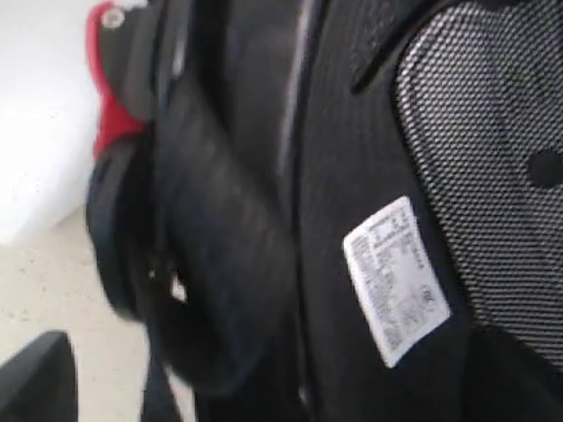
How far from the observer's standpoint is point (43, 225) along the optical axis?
0.215 meters

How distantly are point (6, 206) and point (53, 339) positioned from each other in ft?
0.330

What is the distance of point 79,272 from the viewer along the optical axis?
0.235m

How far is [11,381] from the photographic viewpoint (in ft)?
0.312

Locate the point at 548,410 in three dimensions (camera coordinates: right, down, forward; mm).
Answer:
(35, 26, 89)

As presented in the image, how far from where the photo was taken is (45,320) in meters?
0.232

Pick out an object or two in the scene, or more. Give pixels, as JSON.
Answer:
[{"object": "white label", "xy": [397, 281]}]

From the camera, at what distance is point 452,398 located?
0.404ft

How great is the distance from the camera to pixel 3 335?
0.757 ft

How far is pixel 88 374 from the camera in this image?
0.756ft

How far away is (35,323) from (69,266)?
0.022 m

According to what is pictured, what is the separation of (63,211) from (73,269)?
0.089ft

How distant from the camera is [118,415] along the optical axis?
0.751 feet

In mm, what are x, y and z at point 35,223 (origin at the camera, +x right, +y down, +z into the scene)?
(-77, 4, 209)
